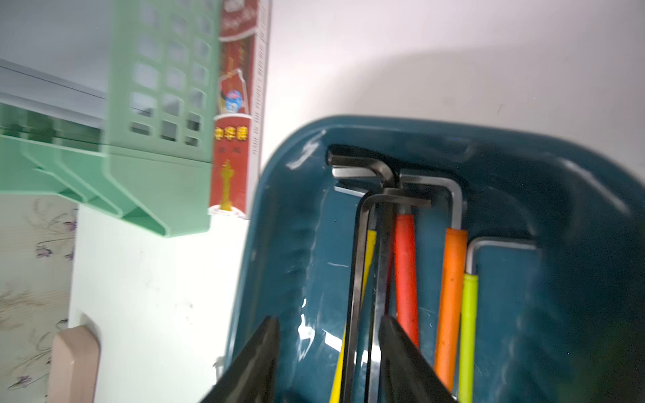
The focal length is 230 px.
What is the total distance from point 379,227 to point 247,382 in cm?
11.1

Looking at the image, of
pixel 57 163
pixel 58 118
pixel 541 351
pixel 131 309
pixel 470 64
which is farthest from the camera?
pixel 131 309

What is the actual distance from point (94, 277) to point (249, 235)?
39.0cm

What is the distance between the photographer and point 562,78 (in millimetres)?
127

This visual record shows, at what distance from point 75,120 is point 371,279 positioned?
28.5 cm

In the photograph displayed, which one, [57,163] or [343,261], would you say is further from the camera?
[57,163]

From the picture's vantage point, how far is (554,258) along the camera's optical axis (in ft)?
0.388

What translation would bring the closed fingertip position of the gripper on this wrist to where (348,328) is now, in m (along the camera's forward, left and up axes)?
(0.054, -0.016, -0.029)

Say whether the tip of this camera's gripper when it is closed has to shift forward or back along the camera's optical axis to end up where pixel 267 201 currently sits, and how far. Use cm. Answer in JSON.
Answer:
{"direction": "forward", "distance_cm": 4.5}

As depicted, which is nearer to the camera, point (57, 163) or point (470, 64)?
point (470, 64)

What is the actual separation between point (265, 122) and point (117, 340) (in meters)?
0.368

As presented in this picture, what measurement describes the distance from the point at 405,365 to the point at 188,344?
284 mm

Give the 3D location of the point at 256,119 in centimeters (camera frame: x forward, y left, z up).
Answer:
(20.7, 6.1, 6.9)

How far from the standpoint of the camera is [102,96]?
0.202 metres

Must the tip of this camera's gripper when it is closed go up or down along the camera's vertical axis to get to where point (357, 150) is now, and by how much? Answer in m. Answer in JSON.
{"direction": "up", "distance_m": 0.079}

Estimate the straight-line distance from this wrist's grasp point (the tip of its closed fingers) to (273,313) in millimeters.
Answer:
82

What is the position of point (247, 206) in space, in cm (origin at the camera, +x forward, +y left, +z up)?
(20.6, 6.9, -0.5)

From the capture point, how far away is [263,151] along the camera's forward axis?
216 mm

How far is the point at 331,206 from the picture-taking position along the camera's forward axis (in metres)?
0.181

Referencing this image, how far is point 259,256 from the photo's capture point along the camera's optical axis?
5.67 inches

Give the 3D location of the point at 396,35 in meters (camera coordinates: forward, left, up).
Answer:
(0.164, -0.053, 0.112)

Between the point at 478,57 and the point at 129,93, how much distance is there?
0.808 ft

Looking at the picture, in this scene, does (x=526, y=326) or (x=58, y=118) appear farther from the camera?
(x=58, y=118)

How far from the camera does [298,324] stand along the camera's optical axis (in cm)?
19.1

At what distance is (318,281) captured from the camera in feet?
0.611

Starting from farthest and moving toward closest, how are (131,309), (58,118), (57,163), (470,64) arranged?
(131,309), (57,163), (58,118), (470,64)

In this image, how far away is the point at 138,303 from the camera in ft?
0.993
